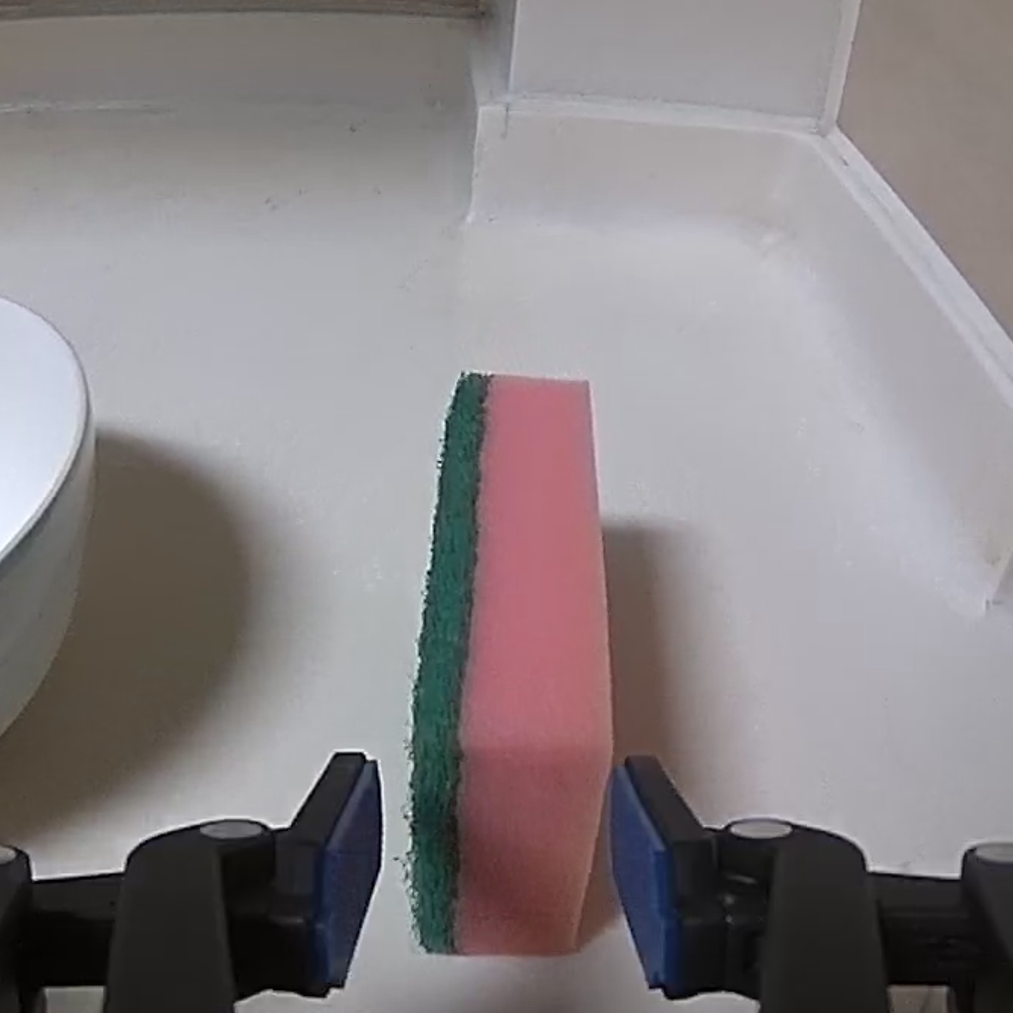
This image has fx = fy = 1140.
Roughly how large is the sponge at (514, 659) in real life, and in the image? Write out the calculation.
Real size: about 12.5 cm
Edges: (503, 956), (525, 377)
Size in the image = sqrt((525 - 503)^2 + (956 - 377)^2) = 579 px
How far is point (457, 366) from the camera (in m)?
0.393
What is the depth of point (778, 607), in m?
0.309
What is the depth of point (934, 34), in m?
0.369
